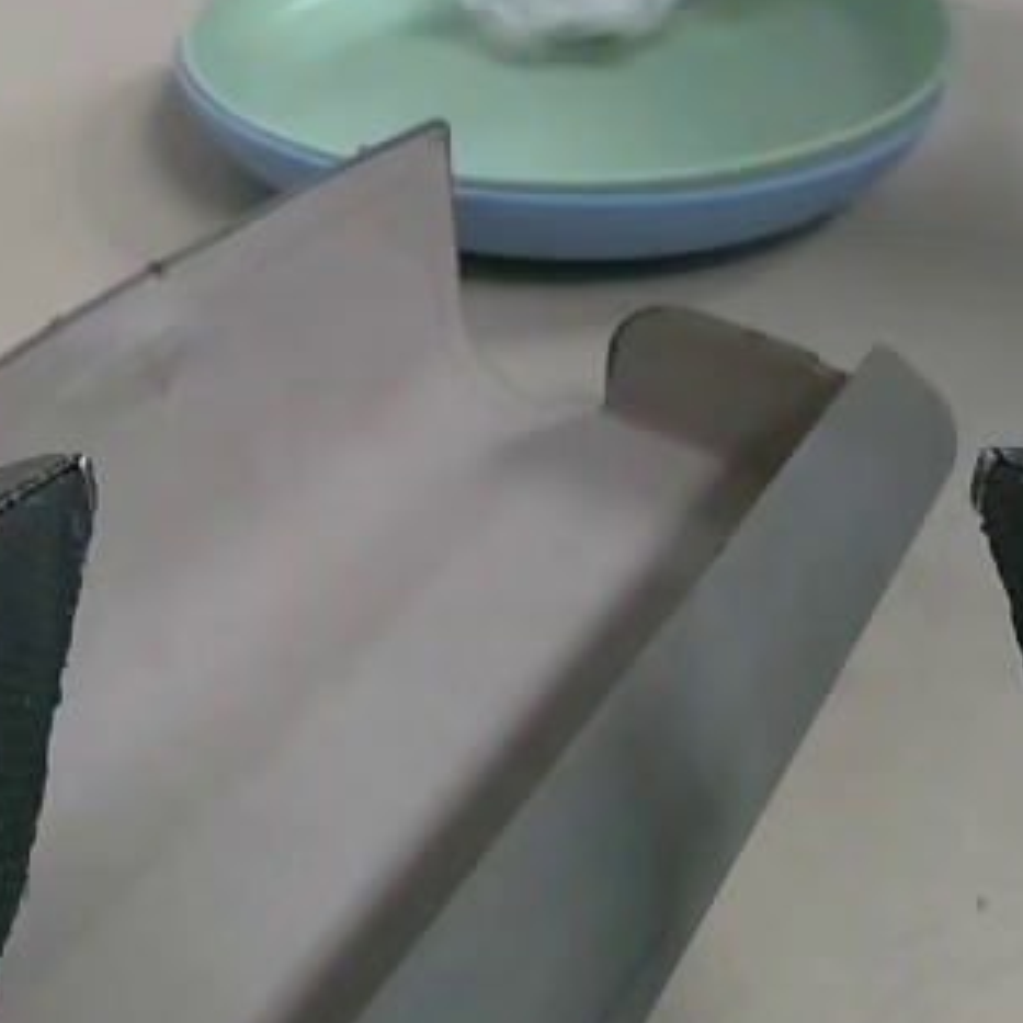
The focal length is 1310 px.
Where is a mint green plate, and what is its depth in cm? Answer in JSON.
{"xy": [363, 4], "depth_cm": 39.2}
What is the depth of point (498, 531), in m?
0.211
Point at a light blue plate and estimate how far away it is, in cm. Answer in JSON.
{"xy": [692, 208], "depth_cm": 26.7}
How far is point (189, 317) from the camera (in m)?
0.186
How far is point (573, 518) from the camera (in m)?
0.212
